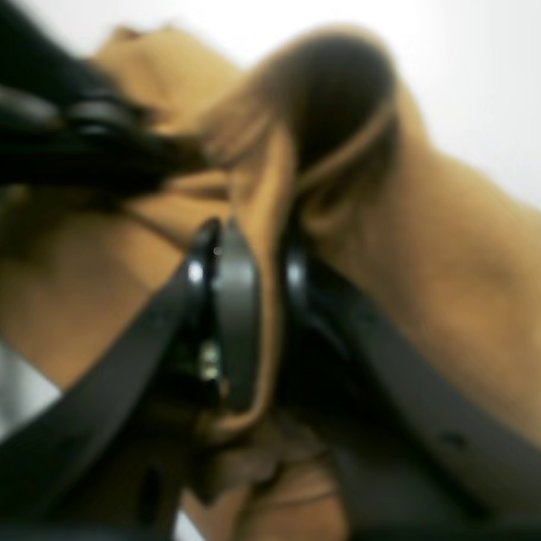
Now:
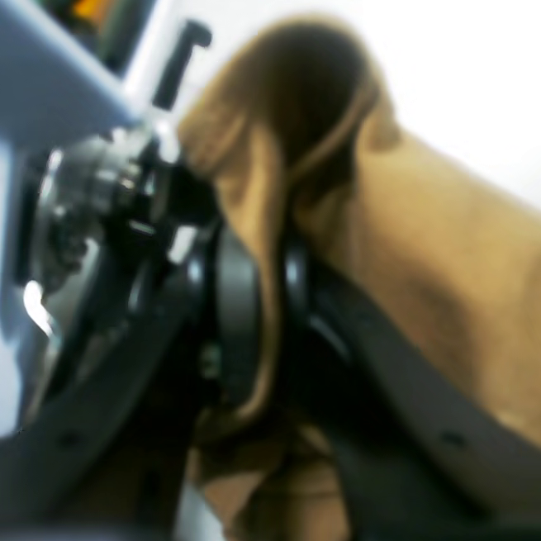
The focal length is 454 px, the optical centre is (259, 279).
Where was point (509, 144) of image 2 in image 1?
[253, 29]
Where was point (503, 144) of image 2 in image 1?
[249, 28]
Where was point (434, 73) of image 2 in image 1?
out of view
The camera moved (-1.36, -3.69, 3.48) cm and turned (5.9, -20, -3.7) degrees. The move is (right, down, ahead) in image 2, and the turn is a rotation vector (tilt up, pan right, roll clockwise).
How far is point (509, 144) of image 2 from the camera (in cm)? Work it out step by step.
Same point in image 1: (253, 29)
Lens distortion: small
With the camera's turn undone = (253, 29) rotated by (-5.9, 20, 3.7) degrees = (429, 79)
Shift in x = 429 - 509 = -80 px
Pixels from centre = 429 - 259 = 170 px
Depth = (focal length * move right - pixels from centre * move ahead) / shift = (454 * (-1.36) - 170 * 3.48) / (-80) = (-617.44 - 591.6) / (-80) = -1209.04 / (-80) = 15.1 cm
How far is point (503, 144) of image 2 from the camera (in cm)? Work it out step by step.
Same point in image 1: (249, 28)
Lens distortion: small
With the camera's turn undone = (249, 28) rotated by (-5.9, 20, 3.7) degrees = (425, 78)
Shift in x = 425 - 503 = -78 px
Pixels from centre = 425 - 259 = 166 px
Depth = (focal length * move right - pixels from centre * move ahead) / shift = (454 * (-1.36) - 166 * 3.48) / (-78) = (-617.44 - 577.68) / (-78) = -1195.12 / (-78) = 15.3 cm
